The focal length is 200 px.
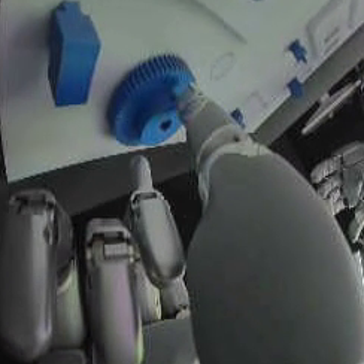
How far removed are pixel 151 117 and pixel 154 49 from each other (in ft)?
0.101

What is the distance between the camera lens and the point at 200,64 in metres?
0.135

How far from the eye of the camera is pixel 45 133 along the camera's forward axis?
0.098 meters

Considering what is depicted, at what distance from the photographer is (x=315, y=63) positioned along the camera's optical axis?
0.255 meters

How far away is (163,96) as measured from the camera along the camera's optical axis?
0.378ft

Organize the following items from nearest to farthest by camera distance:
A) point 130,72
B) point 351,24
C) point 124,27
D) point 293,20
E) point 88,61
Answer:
point 88,61 → point 124,27 → point 130,72 → point 293,20 → point 351,24

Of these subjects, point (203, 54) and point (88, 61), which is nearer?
point (88, 61)

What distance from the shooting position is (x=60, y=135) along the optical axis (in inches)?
4.23

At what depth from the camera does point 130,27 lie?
82mm

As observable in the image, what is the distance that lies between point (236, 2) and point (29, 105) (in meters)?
0.117

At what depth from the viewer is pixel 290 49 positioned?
0.589 feet

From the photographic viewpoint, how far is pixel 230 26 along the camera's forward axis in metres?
0.112

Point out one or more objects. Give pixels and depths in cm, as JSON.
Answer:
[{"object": "small blue block", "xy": [73, 51], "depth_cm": 5.0}]

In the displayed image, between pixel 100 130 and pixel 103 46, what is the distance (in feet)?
0.183

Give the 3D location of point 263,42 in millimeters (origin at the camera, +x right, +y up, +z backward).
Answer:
(67, 97, -148)

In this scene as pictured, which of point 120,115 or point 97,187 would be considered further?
point 97,187

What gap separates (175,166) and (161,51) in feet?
0.696

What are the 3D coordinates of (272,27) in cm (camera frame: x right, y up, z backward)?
(7.1, 10.1, -13.5)
